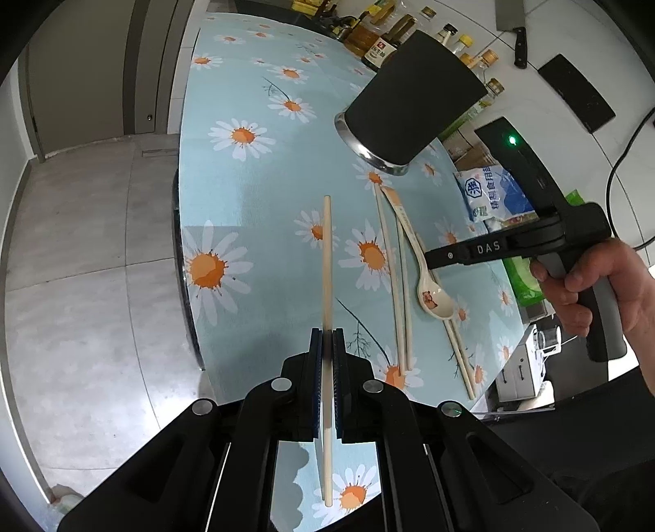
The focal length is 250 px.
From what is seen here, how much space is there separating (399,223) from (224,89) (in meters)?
0.25

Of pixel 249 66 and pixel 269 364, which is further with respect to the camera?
pixel 249 66

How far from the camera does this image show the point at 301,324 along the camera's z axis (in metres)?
0.16

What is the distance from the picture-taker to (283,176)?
202 mm

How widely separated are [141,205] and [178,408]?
2.868ft

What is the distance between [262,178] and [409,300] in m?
0.17

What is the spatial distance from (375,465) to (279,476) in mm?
73

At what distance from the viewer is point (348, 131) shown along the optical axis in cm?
26.7

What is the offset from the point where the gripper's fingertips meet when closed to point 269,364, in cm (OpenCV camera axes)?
(-3.5, 1.9, 1.1)

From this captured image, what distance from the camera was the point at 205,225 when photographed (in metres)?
0.15

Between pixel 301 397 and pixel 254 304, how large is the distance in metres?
0.09

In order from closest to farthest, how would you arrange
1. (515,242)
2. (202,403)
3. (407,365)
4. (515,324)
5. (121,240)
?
(202,403), (515,242), (407,365), (515,324), (121,240)

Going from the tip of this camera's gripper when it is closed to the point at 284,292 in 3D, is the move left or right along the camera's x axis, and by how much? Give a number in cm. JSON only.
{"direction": "left", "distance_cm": 2.9}

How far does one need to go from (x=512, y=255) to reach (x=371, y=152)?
199mm

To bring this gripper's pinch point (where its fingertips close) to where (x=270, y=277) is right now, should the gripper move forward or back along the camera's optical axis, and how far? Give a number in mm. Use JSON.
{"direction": "forward", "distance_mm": 33}

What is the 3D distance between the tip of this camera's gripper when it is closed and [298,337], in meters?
0.03

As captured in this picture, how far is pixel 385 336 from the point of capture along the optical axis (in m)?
0.19

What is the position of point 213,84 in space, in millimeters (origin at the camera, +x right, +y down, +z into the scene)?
(-132, -216, 205)

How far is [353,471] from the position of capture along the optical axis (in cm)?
13.5

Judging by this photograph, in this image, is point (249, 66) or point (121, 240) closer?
point (249, 66)

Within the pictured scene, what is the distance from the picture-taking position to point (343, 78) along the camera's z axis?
1.202 ft

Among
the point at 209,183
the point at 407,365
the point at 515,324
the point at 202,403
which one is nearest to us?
the point at 202,403

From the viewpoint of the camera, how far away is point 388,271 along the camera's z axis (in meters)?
0.22

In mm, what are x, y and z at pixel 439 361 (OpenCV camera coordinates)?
(104, 83, 213)

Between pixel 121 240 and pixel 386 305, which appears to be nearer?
pixel 386 305

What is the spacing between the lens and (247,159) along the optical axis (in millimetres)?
190

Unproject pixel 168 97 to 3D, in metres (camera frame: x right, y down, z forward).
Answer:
(-0.819, -0.895, 0.851)
